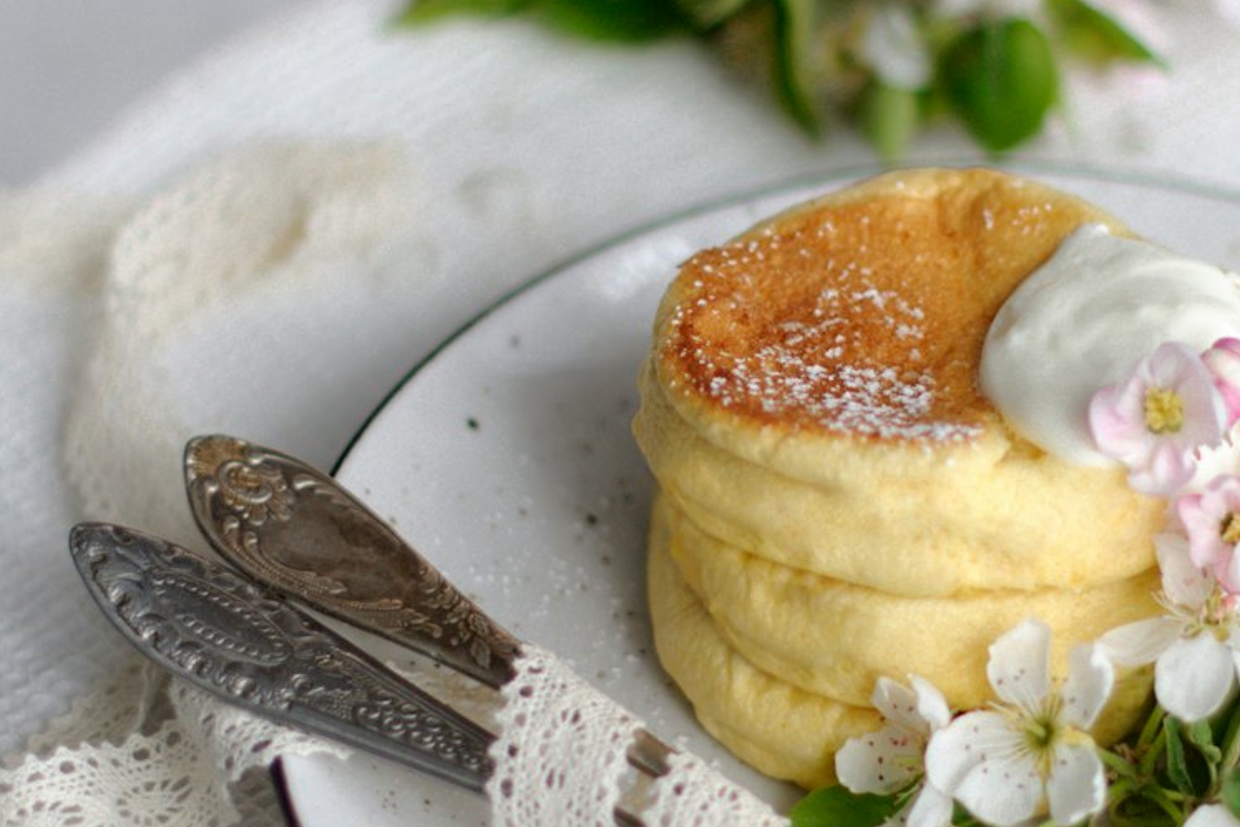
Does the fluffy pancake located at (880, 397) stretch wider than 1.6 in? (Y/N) Y.
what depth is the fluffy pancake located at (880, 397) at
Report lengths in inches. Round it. About 19 in.
